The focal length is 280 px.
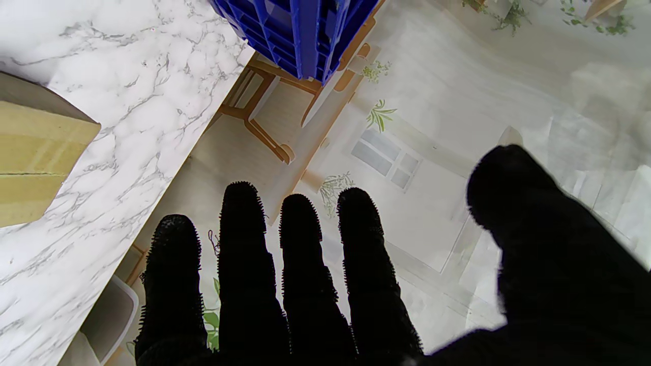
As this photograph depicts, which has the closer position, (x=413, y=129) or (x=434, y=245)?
(x=434, y=245)

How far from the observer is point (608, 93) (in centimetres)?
72.2

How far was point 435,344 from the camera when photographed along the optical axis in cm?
56.6

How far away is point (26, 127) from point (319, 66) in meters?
0.193

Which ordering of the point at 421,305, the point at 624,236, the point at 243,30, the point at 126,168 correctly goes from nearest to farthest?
the point at 243,30 → the point at 126,168 → the point at 421,305 → the point at 624,236

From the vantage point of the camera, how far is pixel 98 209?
0.335 meters

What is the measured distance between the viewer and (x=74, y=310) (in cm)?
43.7

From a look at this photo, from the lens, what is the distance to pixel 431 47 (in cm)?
69.9

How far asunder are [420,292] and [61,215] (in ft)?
1.941

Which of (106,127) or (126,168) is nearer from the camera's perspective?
(106,127)

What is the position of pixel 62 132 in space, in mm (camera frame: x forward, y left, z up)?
(166, 155, 33)

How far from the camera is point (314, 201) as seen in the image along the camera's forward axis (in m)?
0.610

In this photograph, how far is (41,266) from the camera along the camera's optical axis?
0.298 meters

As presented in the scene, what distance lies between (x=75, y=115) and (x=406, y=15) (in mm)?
753

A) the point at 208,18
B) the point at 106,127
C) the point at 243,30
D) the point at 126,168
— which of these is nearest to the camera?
the point at 243,30

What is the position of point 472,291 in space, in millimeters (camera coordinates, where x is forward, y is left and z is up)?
(586, -326, -223)

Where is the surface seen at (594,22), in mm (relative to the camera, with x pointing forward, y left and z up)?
(791, -805, 480)

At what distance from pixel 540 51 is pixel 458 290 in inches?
26.61

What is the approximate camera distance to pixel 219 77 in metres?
0.412

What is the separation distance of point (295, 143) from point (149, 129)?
33.8 centimetres

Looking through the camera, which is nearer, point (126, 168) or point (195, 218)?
point (126, 168)

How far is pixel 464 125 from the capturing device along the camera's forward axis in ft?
2.185

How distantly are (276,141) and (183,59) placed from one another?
13.28 inches
